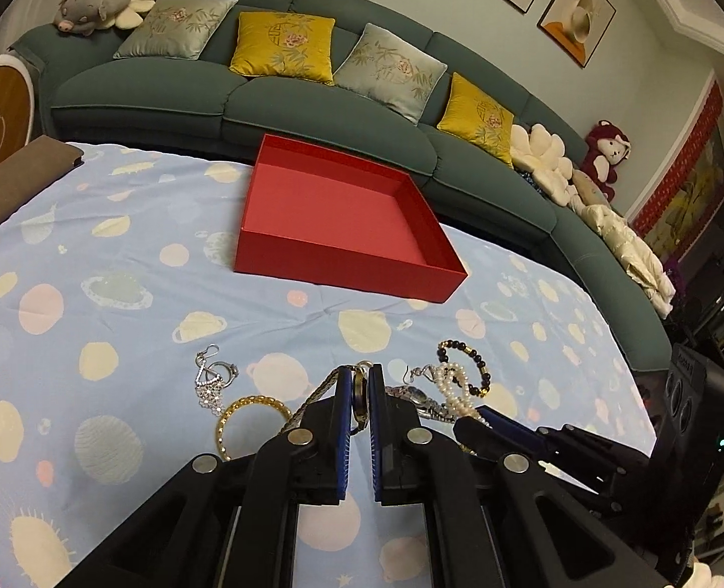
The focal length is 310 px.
Is the surface at (408, 516) at less than 30 centimetres from the camera?
Yes
Estimate the distance between the camera and the surface at (311, 97). Answer in cm. Just the number.
85.4
Please report how much more distance separates the camera from the surface at (334, 52) than from the surface at (219, 182). Answer in cm. Just the number.
68.6
What distance is the surface at (608, 332) from the camera at in cm? Just the number.
57.1
Is the surface at (316, 124) or is the surface at (509, 406) the farther one from the camera?
surface at (316, 124)
How much distance lies between the surface at (509, 406) and the surface at (316, 124), point to point in cm? Just the number.
85.7
